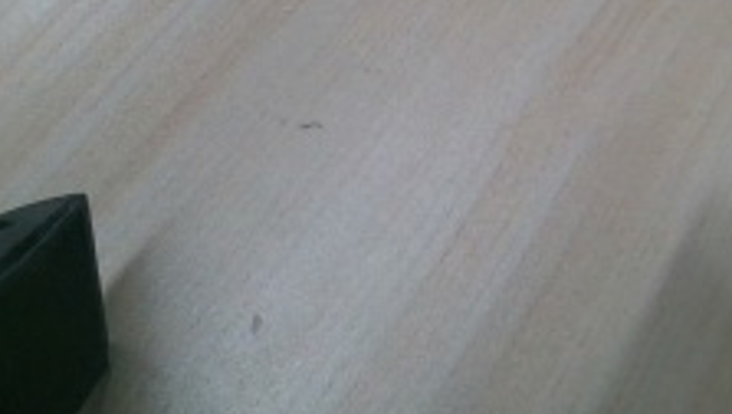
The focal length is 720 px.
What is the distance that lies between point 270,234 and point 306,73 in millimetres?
29

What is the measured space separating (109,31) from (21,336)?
67mm

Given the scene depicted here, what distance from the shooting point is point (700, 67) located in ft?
0.39

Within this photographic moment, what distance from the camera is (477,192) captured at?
109 millimetres

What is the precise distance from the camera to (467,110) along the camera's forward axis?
0.12m

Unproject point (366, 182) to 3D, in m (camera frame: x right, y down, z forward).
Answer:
(0.000, -0.004, 0.110)

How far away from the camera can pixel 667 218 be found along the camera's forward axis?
0.11 metres

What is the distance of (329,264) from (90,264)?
0.03 m

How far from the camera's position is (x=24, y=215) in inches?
3.08

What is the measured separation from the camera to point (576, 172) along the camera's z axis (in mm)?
111

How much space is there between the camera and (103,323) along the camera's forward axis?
91 mm

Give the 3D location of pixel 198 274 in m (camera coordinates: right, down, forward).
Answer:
(-0.024, 0.010, 0.104)

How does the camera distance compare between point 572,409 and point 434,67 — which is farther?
point 434,67

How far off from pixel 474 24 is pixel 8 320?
86 mm

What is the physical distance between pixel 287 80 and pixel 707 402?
79mm

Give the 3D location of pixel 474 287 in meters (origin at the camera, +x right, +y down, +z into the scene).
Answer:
(0.016, 0.012, 0.103)

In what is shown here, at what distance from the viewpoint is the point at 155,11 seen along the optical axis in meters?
0.12

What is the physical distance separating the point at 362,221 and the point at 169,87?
0.04 meters

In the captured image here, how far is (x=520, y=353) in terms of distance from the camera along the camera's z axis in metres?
0.10
